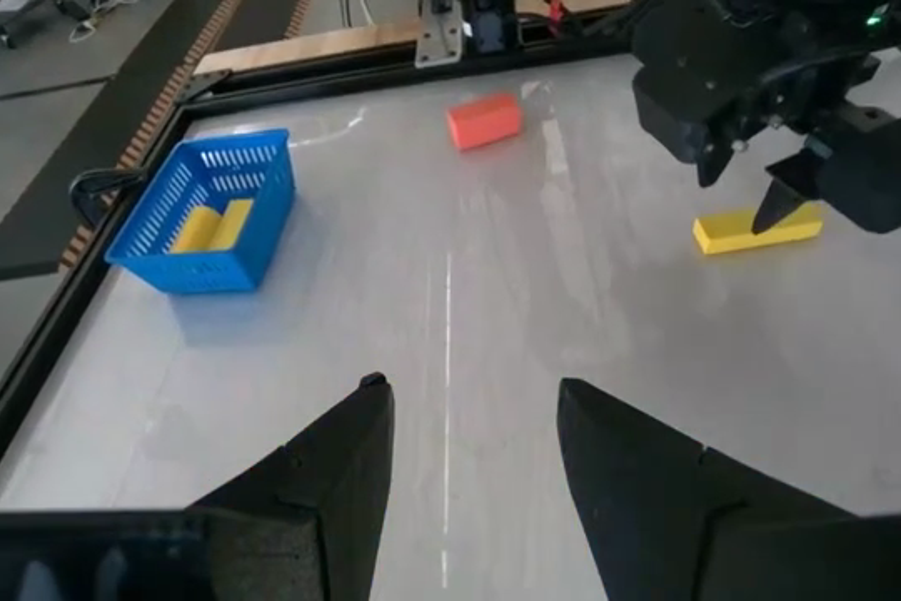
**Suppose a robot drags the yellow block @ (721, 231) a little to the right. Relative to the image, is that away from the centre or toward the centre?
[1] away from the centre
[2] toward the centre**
1

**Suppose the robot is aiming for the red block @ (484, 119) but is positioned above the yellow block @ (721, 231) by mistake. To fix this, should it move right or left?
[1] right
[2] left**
2

